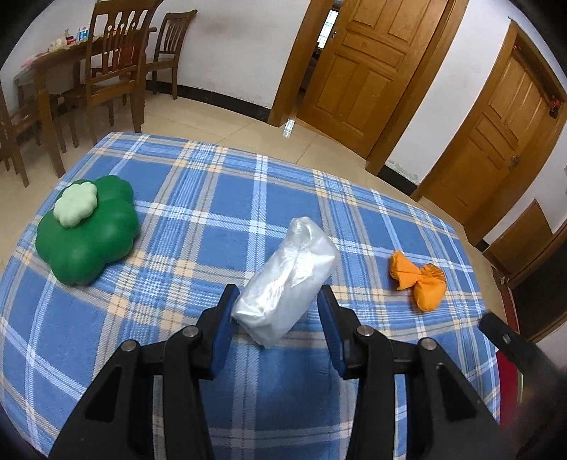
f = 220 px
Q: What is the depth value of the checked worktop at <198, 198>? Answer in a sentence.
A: The z-distance from the camera to the checked worktop at <198, 198> is 176 mm.
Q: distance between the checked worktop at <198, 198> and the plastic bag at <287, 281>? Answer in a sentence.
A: Taking depth into account, the checked worktop at <198, 198> and the plastic bag at <287, 281> are 118 mm apart.
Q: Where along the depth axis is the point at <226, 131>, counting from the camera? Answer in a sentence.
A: By my estimate, the point at <226, 131> is 1381 mm from the camera.
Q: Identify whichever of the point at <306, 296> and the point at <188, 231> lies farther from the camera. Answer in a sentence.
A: Of the two, the point at <306, 296> and the point at <188, 231>, the farther is the point at <188, 231>.
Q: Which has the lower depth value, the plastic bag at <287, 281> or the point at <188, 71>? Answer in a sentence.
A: In this photo, of the plastic bag at <287, 281> and the point at <188, 71>, the one closer to the camera is the plastic bag at <287, 281>.
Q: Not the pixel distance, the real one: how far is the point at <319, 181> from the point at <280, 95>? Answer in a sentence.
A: Taking depth into account, the point at <319, 181> and the point at <280, 95> are 1570 mm apart.
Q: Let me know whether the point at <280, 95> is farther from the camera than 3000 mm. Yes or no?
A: No.
